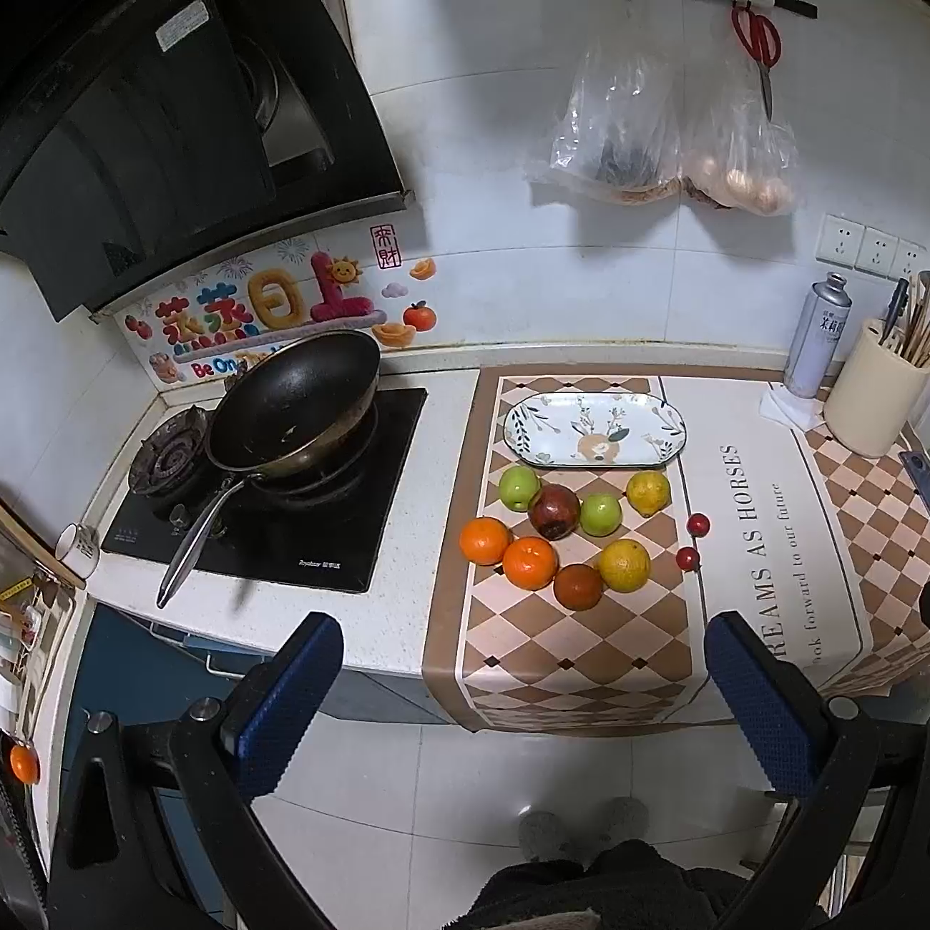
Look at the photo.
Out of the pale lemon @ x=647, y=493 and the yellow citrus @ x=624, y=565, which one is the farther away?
the pale lemon
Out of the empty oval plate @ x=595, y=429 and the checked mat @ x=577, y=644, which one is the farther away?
the empty oval plate
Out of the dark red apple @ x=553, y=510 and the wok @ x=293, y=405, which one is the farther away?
the wok
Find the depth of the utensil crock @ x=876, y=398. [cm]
53 cm
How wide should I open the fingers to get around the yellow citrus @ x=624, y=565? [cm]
6 cm
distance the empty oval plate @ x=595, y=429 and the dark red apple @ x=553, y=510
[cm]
20 cm
